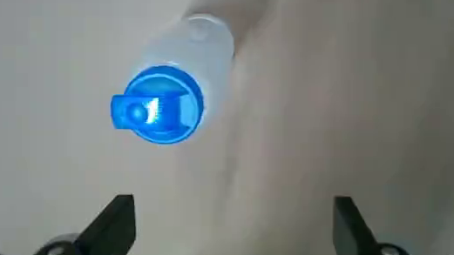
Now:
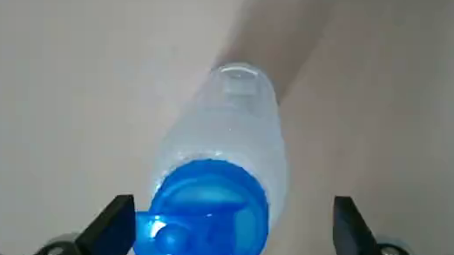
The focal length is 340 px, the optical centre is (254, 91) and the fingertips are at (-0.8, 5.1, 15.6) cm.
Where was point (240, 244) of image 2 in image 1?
[183, 120]
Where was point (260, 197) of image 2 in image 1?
[196, 90]
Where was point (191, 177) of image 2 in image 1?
[152, 74]
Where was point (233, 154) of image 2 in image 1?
[182, 64]
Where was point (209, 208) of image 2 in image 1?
[163, 93]
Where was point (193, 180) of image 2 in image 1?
[153, 76]
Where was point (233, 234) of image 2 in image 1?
[178, 112]
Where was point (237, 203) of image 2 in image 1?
[180, 91]
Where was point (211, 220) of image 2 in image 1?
[163, 100]
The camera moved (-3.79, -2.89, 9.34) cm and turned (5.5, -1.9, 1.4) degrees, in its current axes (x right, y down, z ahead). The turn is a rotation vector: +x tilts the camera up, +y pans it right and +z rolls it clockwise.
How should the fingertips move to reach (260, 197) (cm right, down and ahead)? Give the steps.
Same point in image 1: (196, 90)
Lens distortion: small
Corrected for the turn = (196, 90) rotated by (-5.5, 1.9, -1.4) degrees = (208, 124)
Parallax in y = 124 - 197 = -73 px
Pixels from centre = 124 - 91 = 33 px
Depth = (focal length * move down - pixels from centre * move ahead) / parallax = (340 * (-2.89) - 33 * 9.34) / (-73) = (-982.6 - 308.22) / (-73) = -1290.82 / (-73) = 17.7 cm
Right of the camera = (x - centre x) * depth / focal length = (260 - 254) * 17.7 / 340 = 0.3 cm
Down from the camera = (y - centre y) * depth / focal length = (197 - 91) * 17.7 / 340 = 5.5 cm
Offset = (right, down, depth) - fingertips = (0.3, 5.5, 17.7) - (-0.8, 5.1, 15.6) = (1.1, 0.4, 2.1) cm
Between the fingers? no
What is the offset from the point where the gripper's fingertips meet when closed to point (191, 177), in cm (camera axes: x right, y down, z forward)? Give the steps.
Same point in image 1: (152, 74)
Lens distortion: small
Corrected for the turn = (152, 74) rotated by (-5.5, 1.9, -1.4) degrees = (164, 109)
Parallax in y = 109 - 177 = -68 px
Pixels from centre = 109 - 91 = 18 px
Depth = (focal length * move down - pixels from centre * move ahead) / parallax = (340 * (-2.89) - 18 * 9.34) / (-68) = (-982.6 - 168.12) / (-68) = -1150.72 / (-68) = 16.9 cm
Right of the camera = (x - centre x) * depth / focal length = (191 - 254) * 16.9 / 340 = -3.1 cm
Down from the camera = (y - centre y) * depth / focal length = (177 - 91) * 16.9 / 340 = 4.3 cm
Offset = (right, down, depth) - fingertips = (-3.1, 4.3, 16.9) - (-0.8, 5.1, 15.6) = (-2.3, -0.8, 1.3) cm
Between the fingers? maybe
